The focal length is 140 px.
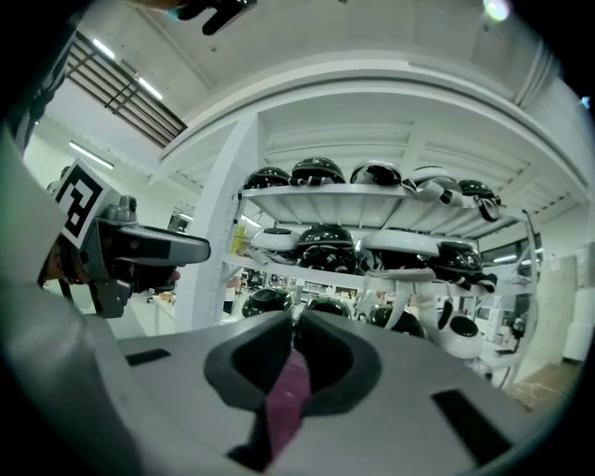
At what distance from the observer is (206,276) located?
0.716 metres

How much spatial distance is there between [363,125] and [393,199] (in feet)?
3.562

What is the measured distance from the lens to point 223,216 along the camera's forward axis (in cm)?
80.4

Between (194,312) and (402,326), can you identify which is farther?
(194,312)

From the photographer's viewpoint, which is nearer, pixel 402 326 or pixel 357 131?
pixel 402 326

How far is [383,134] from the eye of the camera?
1142 millimetres

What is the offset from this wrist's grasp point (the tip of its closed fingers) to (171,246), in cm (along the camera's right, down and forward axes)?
(-11.6, -4.7, 0.1)

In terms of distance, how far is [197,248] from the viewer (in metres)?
0.133

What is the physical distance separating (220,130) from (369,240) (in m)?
1.672

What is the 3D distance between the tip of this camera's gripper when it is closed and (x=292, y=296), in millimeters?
996

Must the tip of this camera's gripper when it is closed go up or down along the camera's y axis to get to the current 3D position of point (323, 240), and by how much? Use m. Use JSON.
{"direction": "up", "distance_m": 0.053}

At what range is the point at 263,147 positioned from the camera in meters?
1.067

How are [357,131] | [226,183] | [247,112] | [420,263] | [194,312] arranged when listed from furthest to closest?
1. [357,131]
2. [247,112]
3. [226,183]
4. [194,312]
5. [420,263]

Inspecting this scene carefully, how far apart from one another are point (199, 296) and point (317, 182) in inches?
34.79

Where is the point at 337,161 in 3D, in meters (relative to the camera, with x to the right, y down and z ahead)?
(0.514, -1.040, 1.671)

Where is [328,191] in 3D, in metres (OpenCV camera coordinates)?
(0.143, -0.232, 0.645)

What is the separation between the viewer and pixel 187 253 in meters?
0.123

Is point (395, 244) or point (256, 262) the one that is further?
point (256, 262)

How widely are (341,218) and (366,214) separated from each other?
0.195 m

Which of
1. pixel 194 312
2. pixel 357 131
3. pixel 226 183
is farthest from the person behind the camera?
pixel 357 131

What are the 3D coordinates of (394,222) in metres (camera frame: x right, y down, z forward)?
(0.684, -0.126, 0.886)

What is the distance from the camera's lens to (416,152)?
1053 millimetres

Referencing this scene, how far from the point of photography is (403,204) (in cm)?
62.8

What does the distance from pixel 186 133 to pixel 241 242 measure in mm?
2038

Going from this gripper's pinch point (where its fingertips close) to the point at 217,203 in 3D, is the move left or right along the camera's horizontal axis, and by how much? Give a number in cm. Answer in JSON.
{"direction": "left", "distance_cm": 48.1}

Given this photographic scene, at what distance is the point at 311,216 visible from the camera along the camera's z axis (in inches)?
42.83

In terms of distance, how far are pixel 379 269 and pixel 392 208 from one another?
0.415 m
